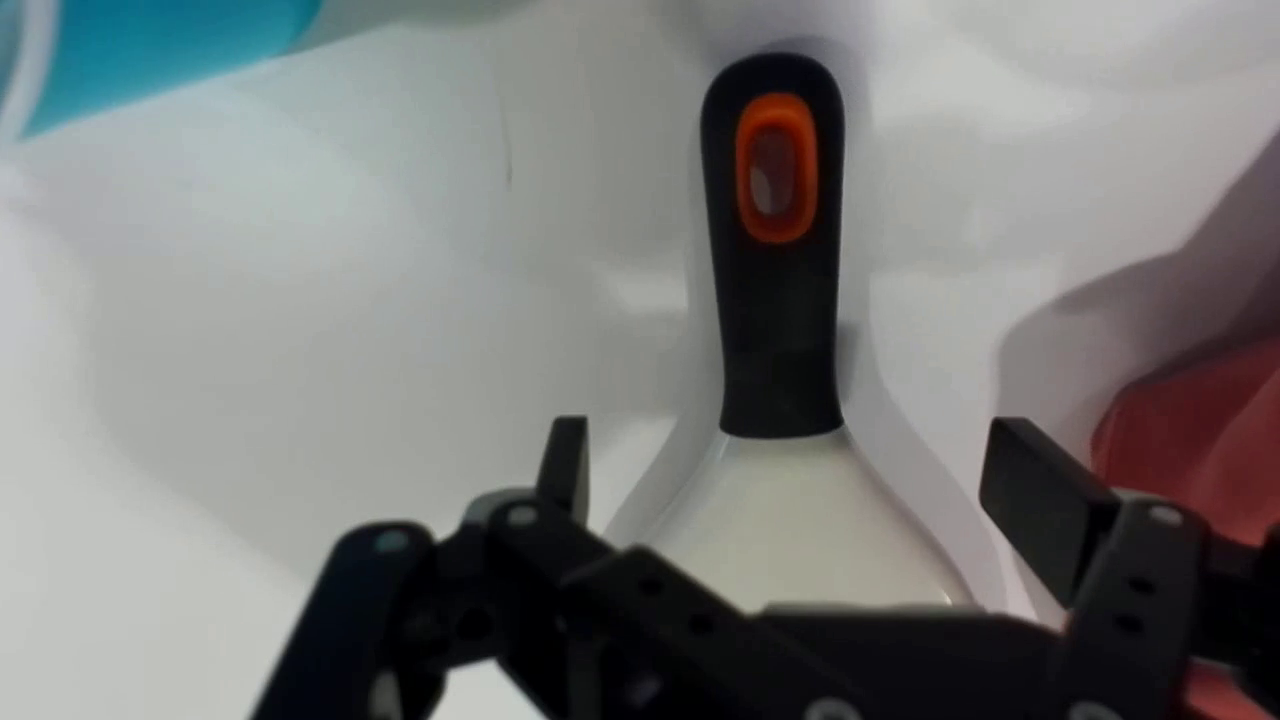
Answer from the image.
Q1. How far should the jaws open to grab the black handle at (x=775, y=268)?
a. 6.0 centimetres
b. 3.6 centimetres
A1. b

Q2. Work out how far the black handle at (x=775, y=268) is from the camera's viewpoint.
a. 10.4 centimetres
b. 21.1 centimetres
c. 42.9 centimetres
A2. b

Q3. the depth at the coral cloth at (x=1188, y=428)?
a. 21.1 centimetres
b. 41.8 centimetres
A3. a

